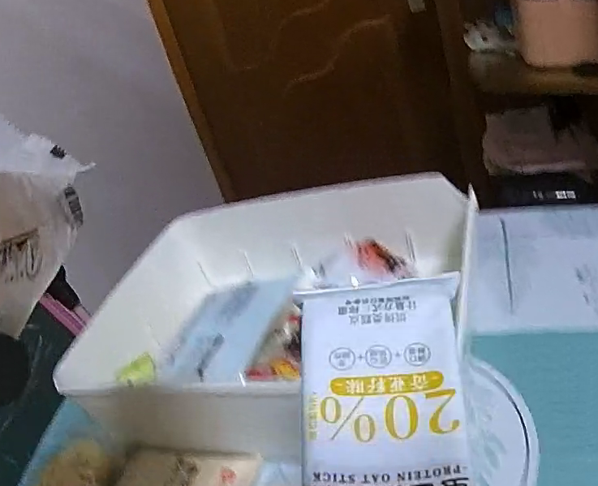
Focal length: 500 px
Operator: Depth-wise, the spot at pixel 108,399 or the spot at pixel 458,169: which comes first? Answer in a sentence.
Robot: It's the spot at pixel 108,399.
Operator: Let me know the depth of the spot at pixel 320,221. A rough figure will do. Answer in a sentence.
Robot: It's 0.48 metres away.
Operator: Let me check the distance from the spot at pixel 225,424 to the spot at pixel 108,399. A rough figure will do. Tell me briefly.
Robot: Approximately 0.10 metres.
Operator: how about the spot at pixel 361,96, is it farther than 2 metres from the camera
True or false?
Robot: false
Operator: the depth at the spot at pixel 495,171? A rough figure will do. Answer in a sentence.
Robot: That's 1.12 metres.
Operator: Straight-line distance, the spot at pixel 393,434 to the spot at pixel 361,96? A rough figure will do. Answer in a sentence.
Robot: It's about 1.49 metres.
